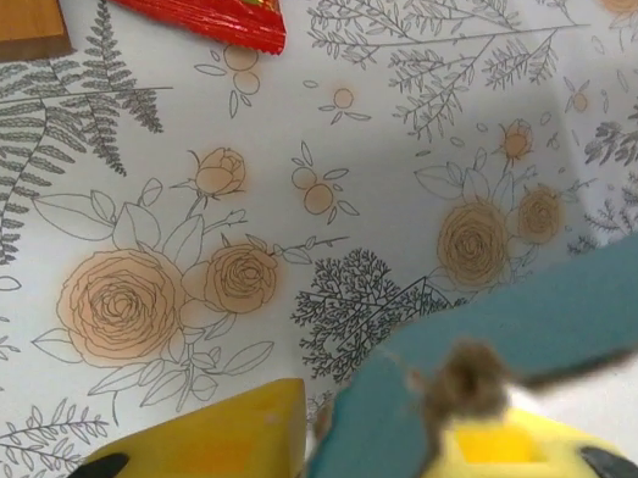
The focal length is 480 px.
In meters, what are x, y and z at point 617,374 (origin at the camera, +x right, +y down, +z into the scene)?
(0.158, 0.072, 0.243)

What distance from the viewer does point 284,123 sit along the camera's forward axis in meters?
0.185

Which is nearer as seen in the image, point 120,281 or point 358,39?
point 120,281

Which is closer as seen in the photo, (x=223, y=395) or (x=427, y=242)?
(x=223, y=395)

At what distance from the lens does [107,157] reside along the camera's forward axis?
0.165 meters

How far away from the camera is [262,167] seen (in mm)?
182

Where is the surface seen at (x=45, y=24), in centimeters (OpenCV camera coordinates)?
(-8.0, -6.3, 14.1)

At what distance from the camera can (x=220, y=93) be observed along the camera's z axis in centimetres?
17.6

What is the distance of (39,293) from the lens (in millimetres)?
160

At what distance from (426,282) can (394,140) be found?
0.063 m

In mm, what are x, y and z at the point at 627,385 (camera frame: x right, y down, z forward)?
(166, 79, 247)

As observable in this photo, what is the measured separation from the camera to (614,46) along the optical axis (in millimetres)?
242

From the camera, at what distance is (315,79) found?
0.616ft

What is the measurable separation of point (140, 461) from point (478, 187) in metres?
0.187

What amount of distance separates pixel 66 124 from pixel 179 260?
0.191ft

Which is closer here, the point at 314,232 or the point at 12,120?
the point at 12,120

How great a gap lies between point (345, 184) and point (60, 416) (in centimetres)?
13.0

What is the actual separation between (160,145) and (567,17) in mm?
208

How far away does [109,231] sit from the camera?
0.544ft

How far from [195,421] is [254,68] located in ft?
0.458

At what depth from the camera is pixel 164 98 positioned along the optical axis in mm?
170

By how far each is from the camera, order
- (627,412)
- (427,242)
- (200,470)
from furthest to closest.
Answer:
(627,412), (427,242), (200,470)

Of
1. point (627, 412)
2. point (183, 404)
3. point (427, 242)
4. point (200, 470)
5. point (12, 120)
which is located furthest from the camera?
point (627, 412)
